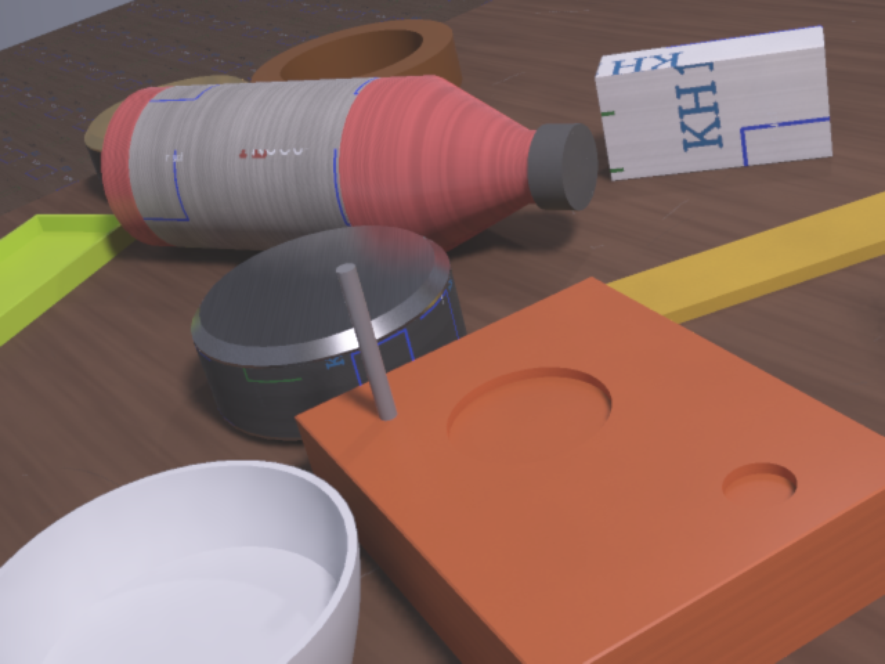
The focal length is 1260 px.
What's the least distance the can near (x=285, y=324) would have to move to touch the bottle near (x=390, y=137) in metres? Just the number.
0.012
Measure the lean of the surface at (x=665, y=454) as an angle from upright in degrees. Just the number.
90
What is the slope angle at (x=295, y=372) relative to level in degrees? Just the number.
89
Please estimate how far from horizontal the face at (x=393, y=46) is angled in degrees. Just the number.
90
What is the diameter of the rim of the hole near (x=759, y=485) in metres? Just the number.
0.016
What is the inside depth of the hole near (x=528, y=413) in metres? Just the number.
0.003
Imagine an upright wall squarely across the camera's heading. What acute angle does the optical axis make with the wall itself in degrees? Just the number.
61
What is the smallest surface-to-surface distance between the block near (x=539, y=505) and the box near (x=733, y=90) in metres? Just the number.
0.130
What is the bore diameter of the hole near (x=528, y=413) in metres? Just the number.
0.043
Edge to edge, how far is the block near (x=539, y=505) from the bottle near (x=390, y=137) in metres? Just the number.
0.059
